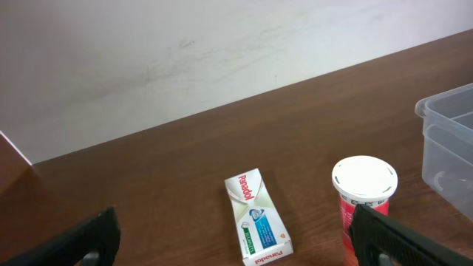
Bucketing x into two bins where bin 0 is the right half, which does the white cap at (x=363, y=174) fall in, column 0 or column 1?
column 0
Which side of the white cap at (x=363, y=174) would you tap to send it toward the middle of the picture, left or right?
right
